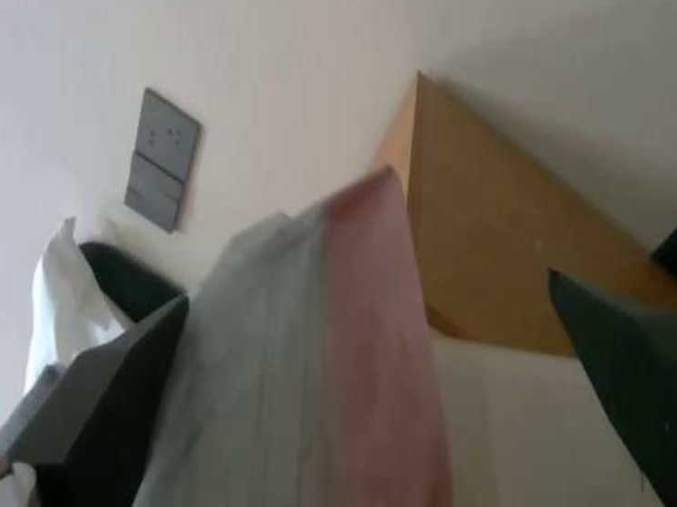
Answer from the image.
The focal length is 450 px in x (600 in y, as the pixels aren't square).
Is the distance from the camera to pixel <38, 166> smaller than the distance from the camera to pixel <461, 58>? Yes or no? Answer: no
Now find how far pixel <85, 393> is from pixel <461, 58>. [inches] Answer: 21.4
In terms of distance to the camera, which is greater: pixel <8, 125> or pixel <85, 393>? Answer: pixel <8, 125>
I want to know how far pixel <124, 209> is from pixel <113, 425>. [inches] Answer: 28.7
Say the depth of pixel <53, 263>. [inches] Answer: 27.7
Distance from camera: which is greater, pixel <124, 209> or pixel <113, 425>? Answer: pixel <124, 209>
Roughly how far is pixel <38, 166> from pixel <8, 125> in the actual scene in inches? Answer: 2.4
